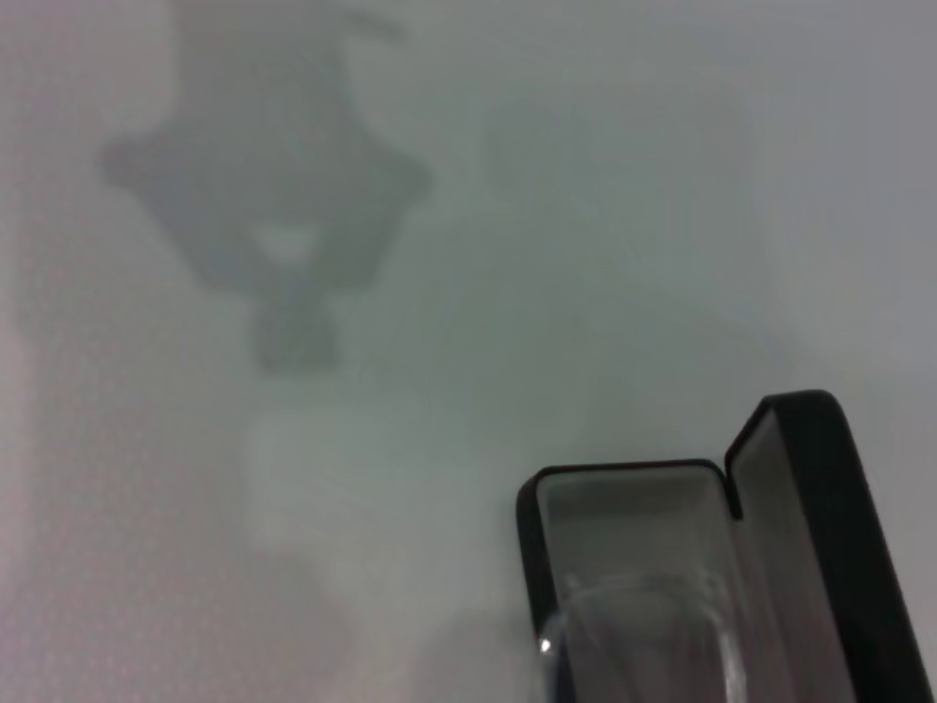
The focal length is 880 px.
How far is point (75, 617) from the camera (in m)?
0.209
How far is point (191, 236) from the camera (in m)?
0.258
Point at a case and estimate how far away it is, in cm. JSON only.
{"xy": [688, 582], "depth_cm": 26.2}
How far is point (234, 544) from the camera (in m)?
0.229
